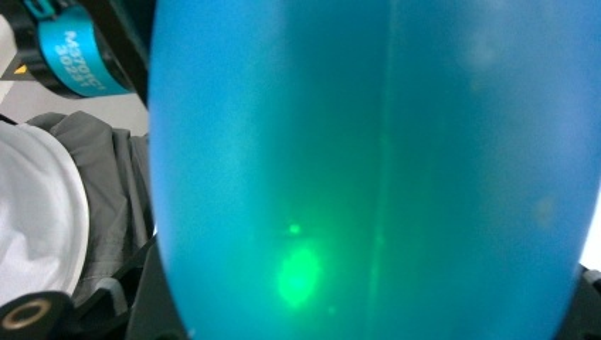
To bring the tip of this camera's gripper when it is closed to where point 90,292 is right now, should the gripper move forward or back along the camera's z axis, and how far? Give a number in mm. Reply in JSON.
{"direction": "forward", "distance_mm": 187}

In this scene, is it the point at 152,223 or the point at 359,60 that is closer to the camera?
the point at 359,60

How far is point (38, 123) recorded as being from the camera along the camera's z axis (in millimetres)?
378

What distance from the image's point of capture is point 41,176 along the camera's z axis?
306mm

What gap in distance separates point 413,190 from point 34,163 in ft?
1.265

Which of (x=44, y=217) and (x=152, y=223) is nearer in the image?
(x=44, y=217)

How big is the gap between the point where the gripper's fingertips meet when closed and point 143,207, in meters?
0.323

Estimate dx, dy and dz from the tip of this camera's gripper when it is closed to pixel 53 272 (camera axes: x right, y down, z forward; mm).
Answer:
(-229, 86, 160)

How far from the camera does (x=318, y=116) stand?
0.048 m

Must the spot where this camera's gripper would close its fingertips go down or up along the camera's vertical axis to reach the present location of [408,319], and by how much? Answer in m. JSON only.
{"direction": "down", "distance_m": 0.020}

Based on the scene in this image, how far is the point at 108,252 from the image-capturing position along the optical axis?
32.1 cm

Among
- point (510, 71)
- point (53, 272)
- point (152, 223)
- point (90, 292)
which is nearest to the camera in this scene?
point (510, 71)

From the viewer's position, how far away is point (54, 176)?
1.040ft

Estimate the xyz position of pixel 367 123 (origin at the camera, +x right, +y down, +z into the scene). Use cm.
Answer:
(1.0, -0.7, 4.8)

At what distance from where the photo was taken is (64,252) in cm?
28.9

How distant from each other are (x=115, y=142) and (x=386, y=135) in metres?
0.423

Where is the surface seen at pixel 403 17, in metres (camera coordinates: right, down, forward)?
(0.015, -0.022, 0.044)

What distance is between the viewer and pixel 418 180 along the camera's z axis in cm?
4.9

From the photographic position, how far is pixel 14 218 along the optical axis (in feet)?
0.859

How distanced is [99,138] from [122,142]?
0.028m

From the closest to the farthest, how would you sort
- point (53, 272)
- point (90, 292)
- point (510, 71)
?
1. point (510, 71)
2. point (53, 272)
3. point (90, 292)

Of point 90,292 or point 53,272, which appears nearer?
point 53,272

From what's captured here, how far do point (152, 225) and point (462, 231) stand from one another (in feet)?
1.233

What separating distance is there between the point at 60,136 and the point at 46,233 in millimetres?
138

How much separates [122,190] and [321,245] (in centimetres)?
37.3

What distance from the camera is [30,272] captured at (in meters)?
0.256

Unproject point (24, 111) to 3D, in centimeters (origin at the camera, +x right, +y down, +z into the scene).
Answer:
(-117.7, -25.0, 130.8)
